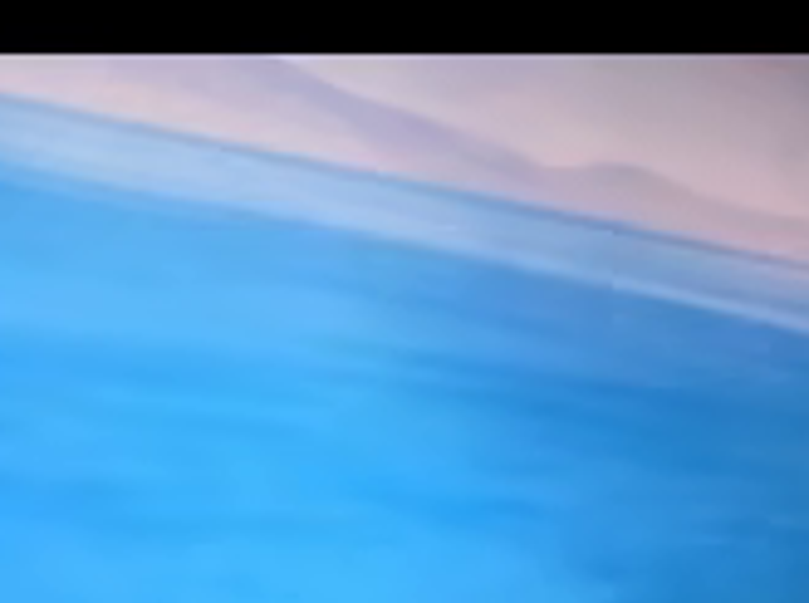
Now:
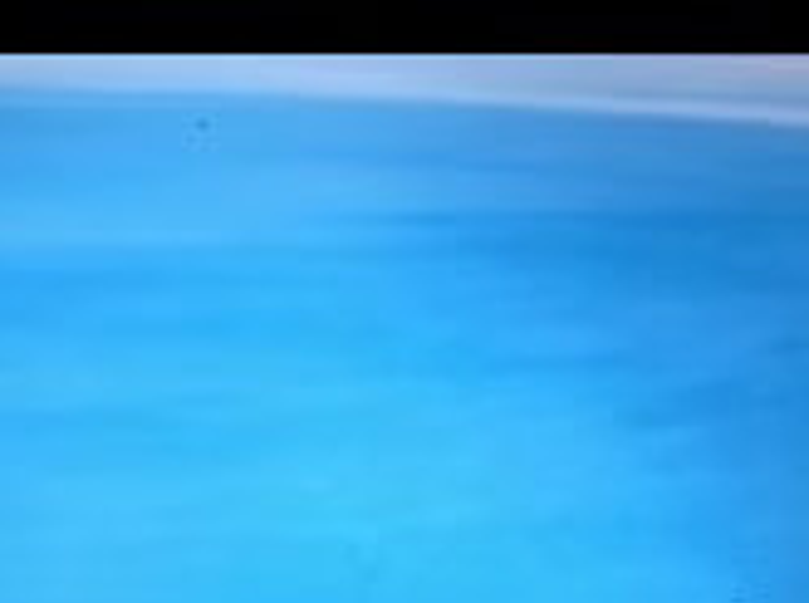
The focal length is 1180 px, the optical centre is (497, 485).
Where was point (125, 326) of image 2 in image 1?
[122, 423]
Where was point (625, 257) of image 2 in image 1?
[613, 431]
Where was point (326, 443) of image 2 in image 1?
[301, 568]
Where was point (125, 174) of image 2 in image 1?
[148, 277]
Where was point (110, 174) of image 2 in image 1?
[134, 274]
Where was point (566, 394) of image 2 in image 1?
[539, 554]
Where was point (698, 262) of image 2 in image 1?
[680, 447]
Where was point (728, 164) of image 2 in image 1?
[720, 359]
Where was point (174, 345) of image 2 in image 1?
[167, 450]
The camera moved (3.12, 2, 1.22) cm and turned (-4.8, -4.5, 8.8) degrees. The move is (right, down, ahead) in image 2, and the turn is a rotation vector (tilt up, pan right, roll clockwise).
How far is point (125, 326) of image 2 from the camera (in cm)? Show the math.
In image 1: (122, 423)
Lens distortion: small
Without the rotation = (122, 423) rotated by (4.8, 4.5, -8.8) degrees = (207, 376)
Parallax in x = 207 - 125 = 82 px
Pixels from centre = 207 - 497 = -290 px
Depth = (focal length * move right - pixels from centre * move ahead) / parallax = (1180 * 3.12 - (-290) * 1.22) / 82 = (3681.6 - (-353.8)) / 82 = 4035.4 / 82 = 49.2 cm
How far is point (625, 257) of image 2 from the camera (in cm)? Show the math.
In image 1: (613, 431)
Lens distortion: small
Without the rotation = (613, 431) rotated by (4.8, 4.5, -8.8) degrees = (691, 306)
Parallax in x = 691 - 625 = 66 px
Pixels from centre = 691 - 497 = 194 px
Depth = (focal length * move right - pixels from centre * move ahead) / parallax = (1180 * 3.12 - 194 * 1.22) / 66 = (3681.6 - 236.68) / 66 = 3444.92 / 66 = 52.2 cm
